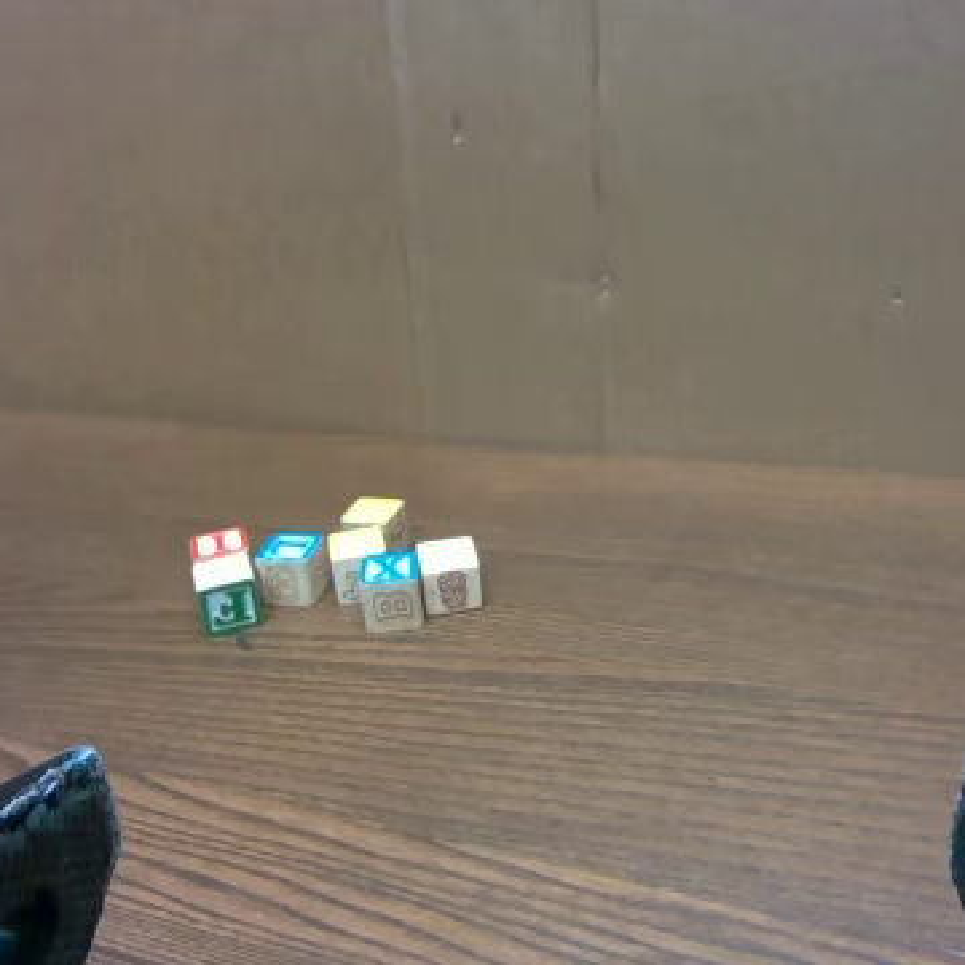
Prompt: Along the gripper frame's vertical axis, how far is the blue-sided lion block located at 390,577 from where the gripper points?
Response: 16.2 cm down.

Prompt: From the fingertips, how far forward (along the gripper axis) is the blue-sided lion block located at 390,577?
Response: 31.5 cm.

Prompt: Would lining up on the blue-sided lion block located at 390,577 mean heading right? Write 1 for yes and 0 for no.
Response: 0

